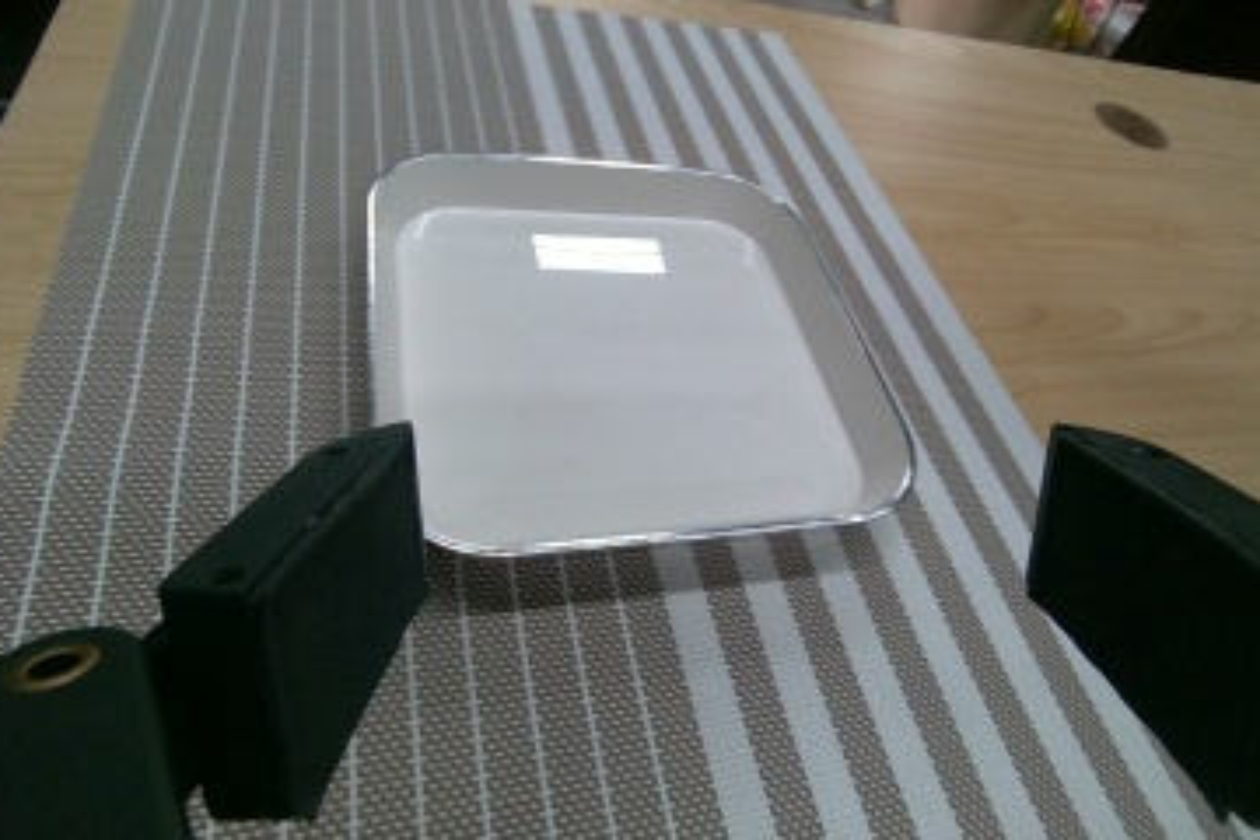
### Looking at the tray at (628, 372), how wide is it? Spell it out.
sixteen centimetres

